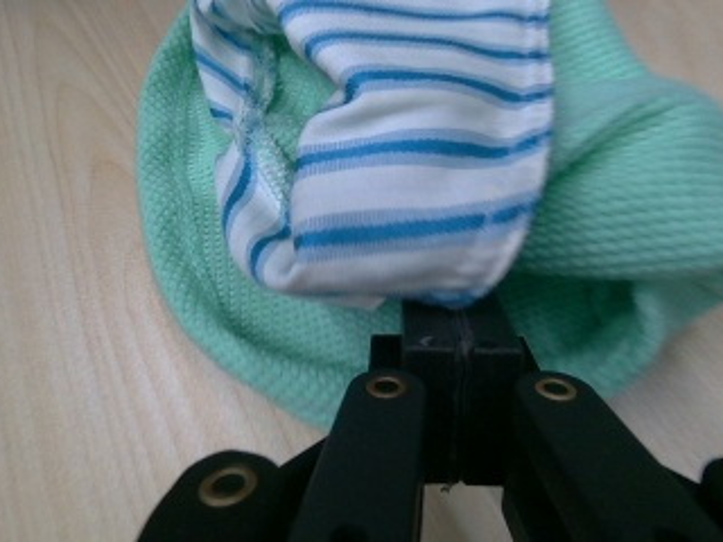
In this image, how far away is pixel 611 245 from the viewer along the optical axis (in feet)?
0.244

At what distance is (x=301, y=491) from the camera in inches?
2.45

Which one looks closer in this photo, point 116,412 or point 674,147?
point 674,147

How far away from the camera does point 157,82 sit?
16.3 cm

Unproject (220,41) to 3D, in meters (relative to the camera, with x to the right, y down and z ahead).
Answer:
(-0.041, -0.067, 0.145)

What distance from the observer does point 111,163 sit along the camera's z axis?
163 millimetres

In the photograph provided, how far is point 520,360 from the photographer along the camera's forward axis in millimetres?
70

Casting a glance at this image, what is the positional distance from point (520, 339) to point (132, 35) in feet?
0.614

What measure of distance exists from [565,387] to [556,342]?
0.028m

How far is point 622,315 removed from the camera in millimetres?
89

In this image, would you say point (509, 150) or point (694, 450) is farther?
point (694, 450)

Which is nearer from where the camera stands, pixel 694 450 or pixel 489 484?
pixel 489 484

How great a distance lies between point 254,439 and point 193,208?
0.199ft

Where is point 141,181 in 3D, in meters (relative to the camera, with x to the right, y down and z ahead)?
(-0.063, -0.026, 0.145)

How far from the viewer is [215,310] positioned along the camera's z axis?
11.3 cm

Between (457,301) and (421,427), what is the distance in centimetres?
2.7

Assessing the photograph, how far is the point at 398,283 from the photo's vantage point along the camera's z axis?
7.8cm

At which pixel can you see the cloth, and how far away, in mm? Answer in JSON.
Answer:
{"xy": [412, 145], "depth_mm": 74}
